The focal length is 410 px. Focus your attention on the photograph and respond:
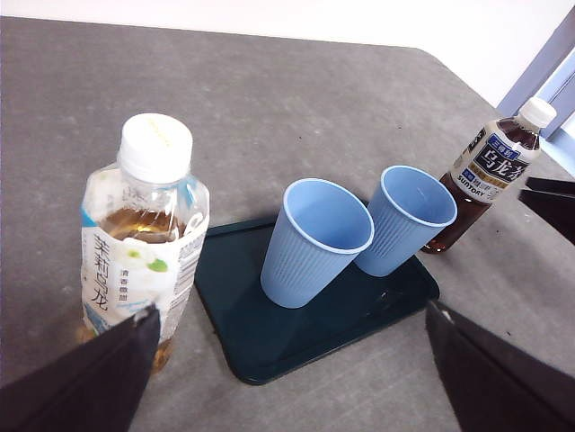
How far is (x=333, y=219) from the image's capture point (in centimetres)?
38.6

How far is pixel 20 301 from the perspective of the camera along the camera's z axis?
12.61 inches

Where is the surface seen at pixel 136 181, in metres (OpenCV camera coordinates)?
(-0.071, -0.016, 0.185)

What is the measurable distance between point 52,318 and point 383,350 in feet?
0.969

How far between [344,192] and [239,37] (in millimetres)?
522

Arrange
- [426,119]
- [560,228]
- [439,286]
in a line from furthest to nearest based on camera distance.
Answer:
[426,119] → [439,286] → [560,228]

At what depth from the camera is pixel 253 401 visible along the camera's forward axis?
13.03 inches

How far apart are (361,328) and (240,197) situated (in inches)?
7.99

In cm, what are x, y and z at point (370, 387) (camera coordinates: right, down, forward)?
(7.0, 15.6, 37.5)

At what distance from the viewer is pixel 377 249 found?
1.415ft

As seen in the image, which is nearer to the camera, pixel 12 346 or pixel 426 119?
pixel 12 346

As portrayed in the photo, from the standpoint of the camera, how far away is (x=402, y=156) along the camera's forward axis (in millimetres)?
678

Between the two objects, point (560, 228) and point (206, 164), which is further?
point (206, 164)

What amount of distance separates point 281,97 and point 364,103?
0.578 feet

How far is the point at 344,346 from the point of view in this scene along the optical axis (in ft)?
1.277

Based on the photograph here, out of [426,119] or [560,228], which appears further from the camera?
[426,119]

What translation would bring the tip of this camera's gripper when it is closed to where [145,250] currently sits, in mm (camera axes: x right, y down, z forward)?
(-71, -14, 70)

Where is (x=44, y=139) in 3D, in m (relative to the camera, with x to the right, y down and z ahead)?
(-0.269, -0.083, 0.441)

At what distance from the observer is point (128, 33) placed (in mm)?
639

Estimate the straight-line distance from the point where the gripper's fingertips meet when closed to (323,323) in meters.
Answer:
0.288

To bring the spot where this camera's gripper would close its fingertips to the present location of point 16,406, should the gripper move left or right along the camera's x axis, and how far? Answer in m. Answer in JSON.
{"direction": "left", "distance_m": 0.051}

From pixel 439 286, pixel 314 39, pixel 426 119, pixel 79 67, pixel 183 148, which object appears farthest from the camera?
pixel 314 39

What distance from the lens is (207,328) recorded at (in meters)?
0.359

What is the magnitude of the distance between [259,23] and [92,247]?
2.259 ft

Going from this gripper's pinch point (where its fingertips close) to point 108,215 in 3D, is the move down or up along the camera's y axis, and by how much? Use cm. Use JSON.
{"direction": "up", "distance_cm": 3.0}

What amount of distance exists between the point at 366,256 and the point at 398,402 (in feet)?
0.480

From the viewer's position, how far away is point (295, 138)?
608mm
